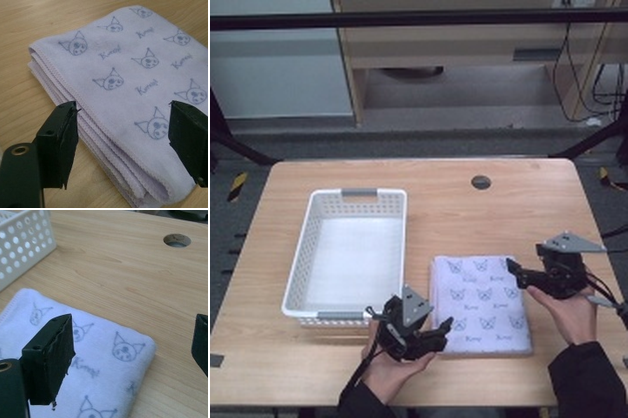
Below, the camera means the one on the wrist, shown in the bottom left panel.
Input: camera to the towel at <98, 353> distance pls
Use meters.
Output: 0.167 m
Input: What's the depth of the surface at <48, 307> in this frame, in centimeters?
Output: 20.4 cm
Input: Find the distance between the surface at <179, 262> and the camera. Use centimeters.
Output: 29.2 cm
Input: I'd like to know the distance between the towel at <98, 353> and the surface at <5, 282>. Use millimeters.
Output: 200 mm
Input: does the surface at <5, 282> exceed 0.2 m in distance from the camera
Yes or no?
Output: yes
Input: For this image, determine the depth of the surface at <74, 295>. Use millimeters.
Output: 266 mm
